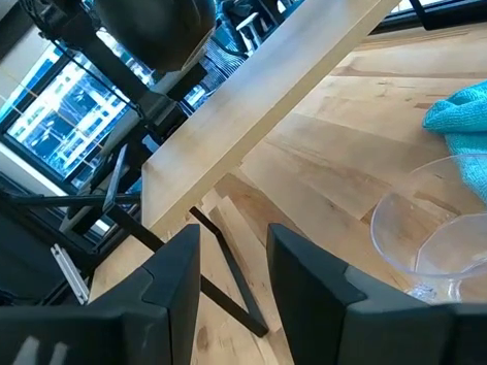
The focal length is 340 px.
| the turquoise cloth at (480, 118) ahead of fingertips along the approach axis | 16 centimetres |
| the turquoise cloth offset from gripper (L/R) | right: 20 centimetres |
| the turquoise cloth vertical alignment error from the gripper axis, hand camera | up: 1 centimetre |
